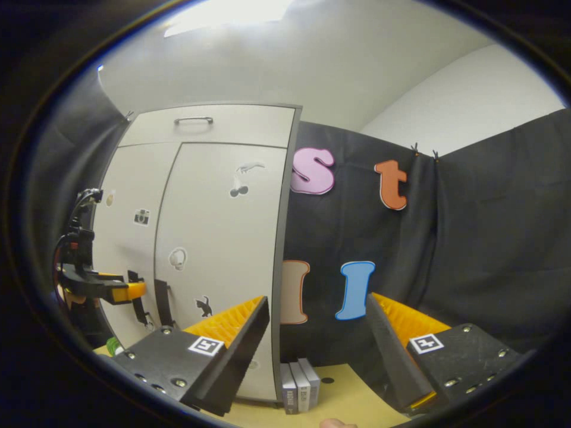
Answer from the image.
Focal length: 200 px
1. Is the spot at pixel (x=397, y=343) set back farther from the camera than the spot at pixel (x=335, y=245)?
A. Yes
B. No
B
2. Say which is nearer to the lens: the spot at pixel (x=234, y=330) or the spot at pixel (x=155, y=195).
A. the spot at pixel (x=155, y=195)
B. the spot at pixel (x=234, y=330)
B
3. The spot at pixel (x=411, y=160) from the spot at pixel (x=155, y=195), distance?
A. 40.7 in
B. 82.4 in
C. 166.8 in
A
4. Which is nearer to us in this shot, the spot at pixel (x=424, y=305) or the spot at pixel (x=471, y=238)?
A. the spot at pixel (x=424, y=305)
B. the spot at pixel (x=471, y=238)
B
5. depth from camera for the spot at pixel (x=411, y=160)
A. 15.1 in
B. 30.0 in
B
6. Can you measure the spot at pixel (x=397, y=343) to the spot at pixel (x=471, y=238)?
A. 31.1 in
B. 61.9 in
A
